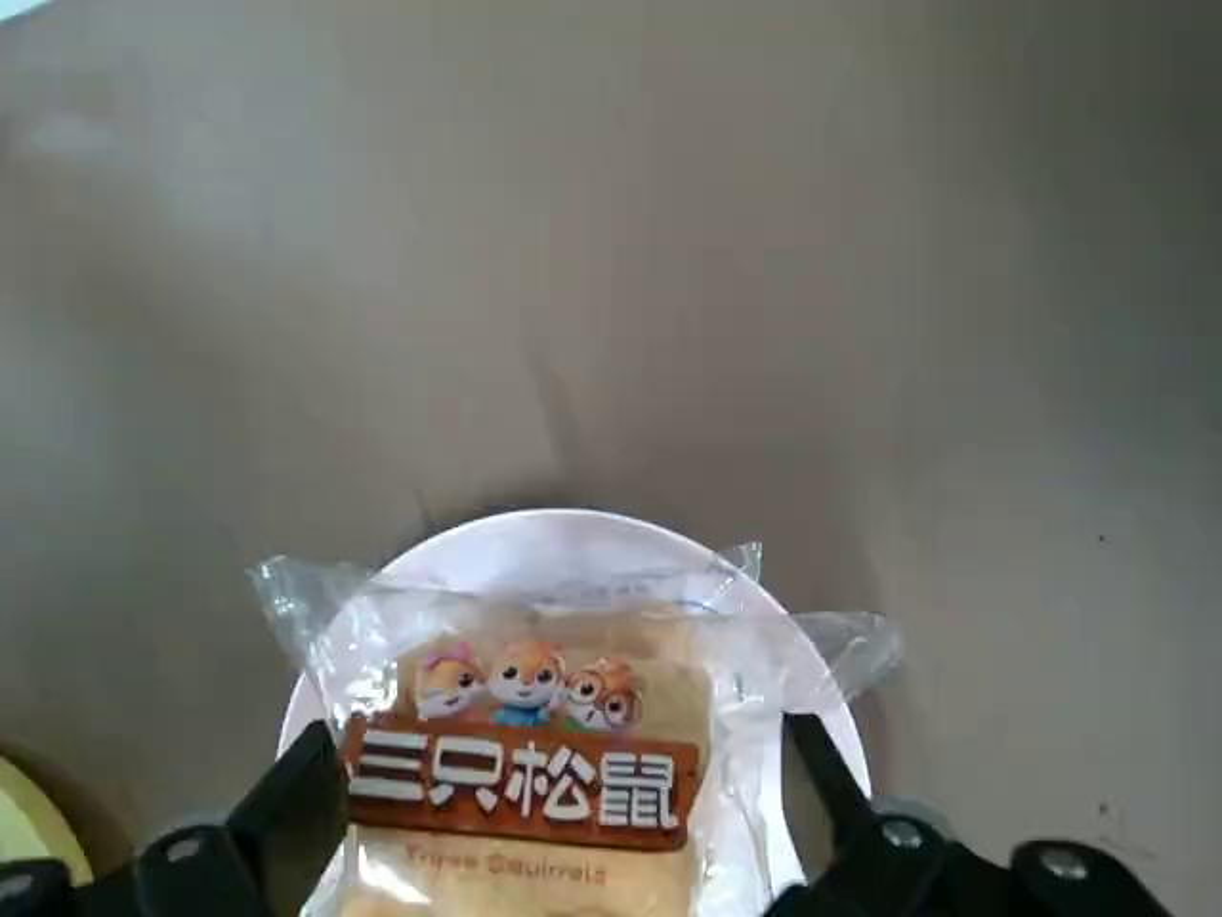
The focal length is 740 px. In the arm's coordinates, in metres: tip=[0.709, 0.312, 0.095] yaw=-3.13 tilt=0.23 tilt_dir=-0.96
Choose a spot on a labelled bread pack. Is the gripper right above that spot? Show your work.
Labelled bread pack: at (527, 763)
Where the gripper would land: (572, 721)
Gap right in the picture ≈ -0.005 m
Gap up in the picture ≈ -0.003 m
Picture right, in the arm's axes = (cos(yaw), sin(yaw)) = (cos(-3.13), sin(-3.13)) = (-1.000, -0.012)
Picture up, in the arm's axes = (-sin(yaw), cos(yaw)) = (0.012, -1.000)
Move = gap right × picture right + gap up × picture up = -0.005 × (-1.000, -0.012) + (-0.003) × (0.012, -1.000) = (0.005, 0.003) m
Target = tip + move = (0.709, 0.312) + (0.005, 0.003) = (0.714, 0.315) m
Distance to move = √(0.005² + 0.003²) = 0.006 m
Lined up (within 0.02 m)? 0.006 < 0.02, so yes
